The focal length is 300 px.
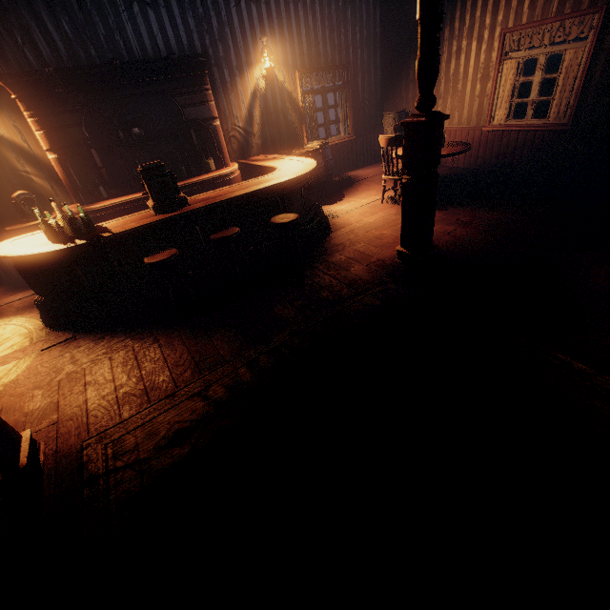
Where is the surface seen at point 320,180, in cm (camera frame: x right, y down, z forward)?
(35, -277, 680)

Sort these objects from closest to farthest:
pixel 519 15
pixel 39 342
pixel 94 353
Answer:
pixel 94 353 → pixel 39 342 → pixel 519 15

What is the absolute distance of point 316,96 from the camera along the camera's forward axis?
49812mm

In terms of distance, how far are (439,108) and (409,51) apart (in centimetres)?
155

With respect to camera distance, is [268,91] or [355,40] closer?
[268,91]

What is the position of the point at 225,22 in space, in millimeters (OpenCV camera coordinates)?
(-1531, -5436, 5867)

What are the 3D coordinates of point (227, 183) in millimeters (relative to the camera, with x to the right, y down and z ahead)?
(-1606, -2512, 6305)

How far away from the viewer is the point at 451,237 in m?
4.47

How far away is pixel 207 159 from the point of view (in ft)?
20.5

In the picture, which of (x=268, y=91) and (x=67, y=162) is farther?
(x=268, y=91)

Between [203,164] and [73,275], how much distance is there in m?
3.54

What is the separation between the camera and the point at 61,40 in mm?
4805

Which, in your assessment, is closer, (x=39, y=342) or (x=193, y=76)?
(x=39, y=342)

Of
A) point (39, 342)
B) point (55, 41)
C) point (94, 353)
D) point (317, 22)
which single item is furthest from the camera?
point (317, 22)

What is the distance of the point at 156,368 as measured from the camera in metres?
3.08

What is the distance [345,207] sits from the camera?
20.5 feet

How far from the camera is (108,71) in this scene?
488 centimetres

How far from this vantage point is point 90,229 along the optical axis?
153 inches

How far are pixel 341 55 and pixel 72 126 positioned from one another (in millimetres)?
6119

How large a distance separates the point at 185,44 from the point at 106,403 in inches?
254

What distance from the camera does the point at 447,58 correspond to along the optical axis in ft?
22.0

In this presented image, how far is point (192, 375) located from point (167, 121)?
5445 millimetres

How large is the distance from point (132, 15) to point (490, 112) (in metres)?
6.98
